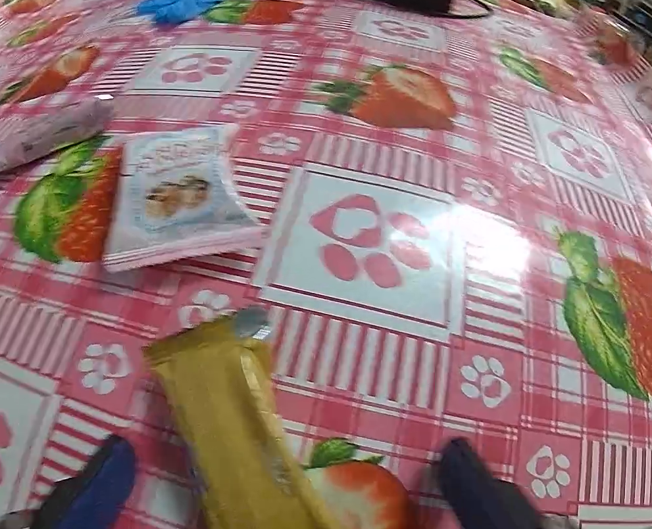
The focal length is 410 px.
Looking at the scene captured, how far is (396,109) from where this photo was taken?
20.9 cm

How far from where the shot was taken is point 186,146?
0.147 m

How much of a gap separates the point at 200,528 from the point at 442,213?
0.146 metres

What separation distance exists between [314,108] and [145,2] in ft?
0.803

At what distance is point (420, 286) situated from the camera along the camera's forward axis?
14.2 centimetres

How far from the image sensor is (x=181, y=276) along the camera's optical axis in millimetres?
135

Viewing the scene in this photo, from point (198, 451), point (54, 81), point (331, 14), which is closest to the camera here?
point (198, 451)

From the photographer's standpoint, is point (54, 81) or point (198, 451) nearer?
point (198, 451)

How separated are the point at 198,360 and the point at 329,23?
11.25 inches

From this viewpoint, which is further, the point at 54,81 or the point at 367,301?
the point at 54,81

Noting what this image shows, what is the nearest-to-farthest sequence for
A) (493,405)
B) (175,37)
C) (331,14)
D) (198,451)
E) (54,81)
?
(198,451) < (493,405) < (54,81) < (175,37) < (331,14)

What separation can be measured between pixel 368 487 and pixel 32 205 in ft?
0.604

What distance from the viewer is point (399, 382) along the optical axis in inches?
4.76

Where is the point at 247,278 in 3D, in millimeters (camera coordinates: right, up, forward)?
(-27, -5, 137)

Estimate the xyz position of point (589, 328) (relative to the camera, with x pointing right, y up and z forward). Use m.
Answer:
(0.109, -0.021, 0.140)

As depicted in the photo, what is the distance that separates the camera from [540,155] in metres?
0.204

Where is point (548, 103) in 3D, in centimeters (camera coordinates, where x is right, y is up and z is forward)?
(16.2, 12.2, 24.8)

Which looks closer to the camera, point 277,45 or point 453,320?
point 453,320

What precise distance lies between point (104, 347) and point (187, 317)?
0.100 feet

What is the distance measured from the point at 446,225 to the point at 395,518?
11.2 centimetres

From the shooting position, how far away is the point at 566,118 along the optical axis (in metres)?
0.239

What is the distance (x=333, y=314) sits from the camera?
13.2 cm

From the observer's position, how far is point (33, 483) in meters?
0.088
